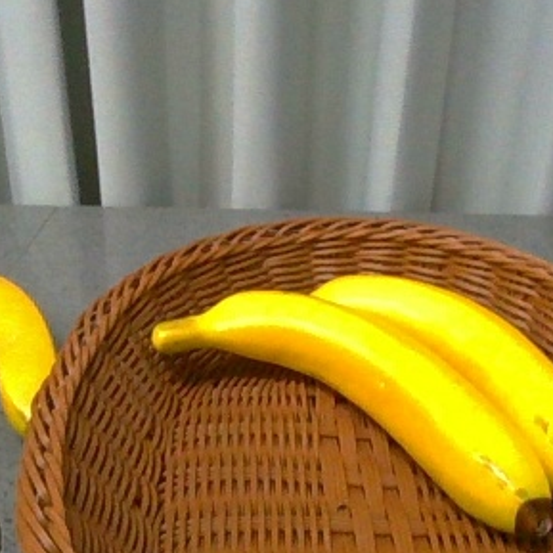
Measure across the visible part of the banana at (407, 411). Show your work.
Physical span: about 16.9 cm
Edge pixels: (212, 308), (547, 485)
Span in the image = sqrt((547 - 212)^2 + (485 - 308)^2) = 379 px
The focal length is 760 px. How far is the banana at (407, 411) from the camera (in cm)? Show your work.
Distance from the camera = focal length * physical span / span in the image = 760 * 16.9 / 379 = 33.9 cm
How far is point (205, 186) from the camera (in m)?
0.68
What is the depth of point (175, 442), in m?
0.35
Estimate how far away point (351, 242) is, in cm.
42.8
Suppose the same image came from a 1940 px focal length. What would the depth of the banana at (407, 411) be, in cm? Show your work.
Distance from the camera = focal length * physical span / span in the image = 1940 * 16.9 / 379 = 86.5 cm
